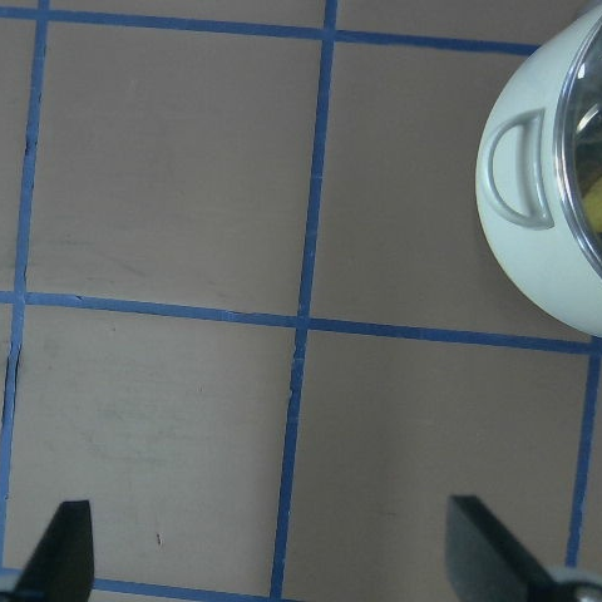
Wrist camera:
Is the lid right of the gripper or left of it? Right.
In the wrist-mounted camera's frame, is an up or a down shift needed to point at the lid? Up.
